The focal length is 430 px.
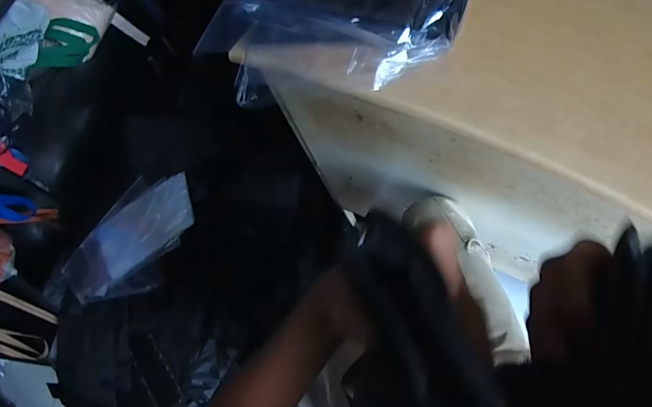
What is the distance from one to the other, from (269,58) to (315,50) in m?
0.078

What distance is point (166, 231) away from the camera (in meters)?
1.091

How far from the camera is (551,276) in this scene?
0.184 m

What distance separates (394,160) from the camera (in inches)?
27.92

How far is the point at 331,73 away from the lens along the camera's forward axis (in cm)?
52.1

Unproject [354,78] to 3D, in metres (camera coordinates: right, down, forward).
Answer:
(0.028, -0.154, 0.509)

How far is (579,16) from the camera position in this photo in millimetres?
489

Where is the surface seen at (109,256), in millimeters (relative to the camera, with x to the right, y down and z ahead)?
(-629, 118, 1100)

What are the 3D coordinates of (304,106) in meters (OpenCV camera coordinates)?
(-0.039, -0.153, 0.664)

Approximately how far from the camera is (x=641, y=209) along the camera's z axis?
367 millimetres

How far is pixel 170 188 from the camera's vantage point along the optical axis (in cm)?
114.0

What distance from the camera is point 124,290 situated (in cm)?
107.5

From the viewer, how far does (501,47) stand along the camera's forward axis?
485 mm
